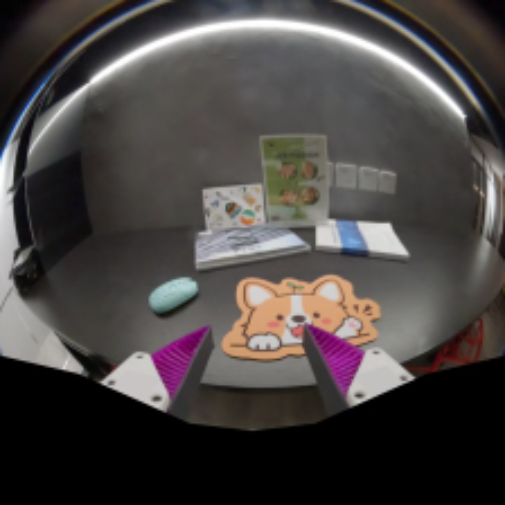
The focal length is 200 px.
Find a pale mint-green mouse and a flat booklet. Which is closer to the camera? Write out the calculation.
Pale mint-green mouse: pixel (174, 294), depth ≈ 33.9 cm
Flat booklet: pixel (249, 244), depth ≈ 54.6 cm
Compare the depths: 33.9 < 54.6
Answer: pale mint-green mouse
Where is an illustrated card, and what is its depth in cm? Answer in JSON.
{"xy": [294, 172], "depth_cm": 58.0}
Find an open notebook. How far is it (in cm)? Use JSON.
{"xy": [364, 237], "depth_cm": 53.4}
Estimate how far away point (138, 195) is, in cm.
69.9
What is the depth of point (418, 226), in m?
0.686
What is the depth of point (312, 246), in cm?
54.7
